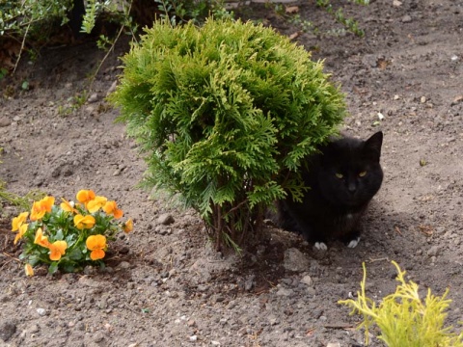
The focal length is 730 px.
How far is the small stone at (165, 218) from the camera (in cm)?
440.6
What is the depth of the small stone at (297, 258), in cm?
394.1
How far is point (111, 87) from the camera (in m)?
5.83
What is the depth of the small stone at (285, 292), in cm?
373.4
